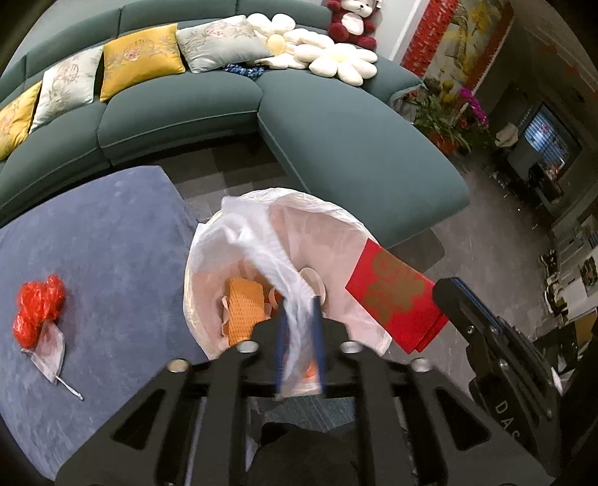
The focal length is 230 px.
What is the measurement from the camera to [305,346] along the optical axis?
10.3 cm

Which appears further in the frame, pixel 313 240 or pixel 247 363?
pixel 313 240

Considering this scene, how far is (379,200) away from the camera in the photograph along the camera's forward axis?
1.899 feet

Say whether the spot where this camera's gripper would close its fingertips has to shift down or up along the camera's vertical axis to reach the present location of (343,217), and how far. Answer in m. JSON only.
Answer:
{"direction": "up", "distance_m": 0.070}

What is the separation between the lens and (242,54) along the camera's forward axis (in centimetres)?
80.4

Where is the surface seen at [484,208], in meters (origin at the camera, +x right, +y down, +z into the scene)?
(1.753, -0.325, 1.640)

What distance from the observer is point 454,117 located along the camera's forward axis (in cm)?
194.0

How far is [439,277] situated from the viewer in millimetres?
1007

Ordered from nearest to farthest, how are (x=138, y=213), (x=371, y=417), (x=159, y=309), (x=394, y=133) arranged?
1. (x=371, y=417)
2. (x=159, y=309)
3. (x=138, y=213)
4. (x=394, y=133)

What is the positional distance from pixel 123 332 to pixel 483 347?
366mm

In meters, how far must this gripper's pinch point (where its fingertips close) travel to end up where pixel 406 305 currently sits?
0.079

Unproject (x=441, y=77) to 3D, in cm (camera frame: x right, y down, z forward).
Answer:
(131.4, -153.1, 140.7)

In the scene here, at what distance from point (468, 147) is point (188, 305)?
5.984 feet

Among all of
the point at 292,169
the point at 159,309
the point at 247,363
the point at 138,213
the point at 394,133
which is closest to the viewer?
the point at 247,363

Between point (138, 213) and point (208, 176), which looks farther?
point (208, 176)

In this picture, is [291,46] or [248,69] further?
[291,46]

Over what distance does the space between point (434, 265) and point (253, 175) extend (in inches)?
39.97

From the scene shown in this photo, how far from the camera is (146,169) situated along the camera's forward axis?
0.384 metres

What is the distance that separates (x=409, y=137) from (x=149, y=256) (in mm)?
1003

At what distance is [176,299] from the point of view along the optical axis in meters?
0.275

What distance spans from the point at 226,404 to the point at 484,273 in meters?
1.642

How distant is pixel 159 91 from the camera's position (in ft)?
2.124

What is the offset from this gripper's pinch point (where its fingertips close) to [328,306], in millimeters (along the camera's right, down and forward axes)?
(52, 81, 273)

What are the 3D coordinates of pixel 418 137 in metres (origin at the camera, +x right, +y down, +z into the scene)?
(0.536, -0.477, 0.865)

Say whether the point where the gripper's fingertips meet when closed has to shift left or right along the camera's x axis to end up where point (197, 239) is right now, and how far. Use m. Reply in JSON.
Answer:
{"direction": "left", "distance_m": 0.107}

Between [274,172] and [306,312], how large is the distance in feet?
3.528

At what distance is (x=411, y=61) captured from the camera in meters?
1.189
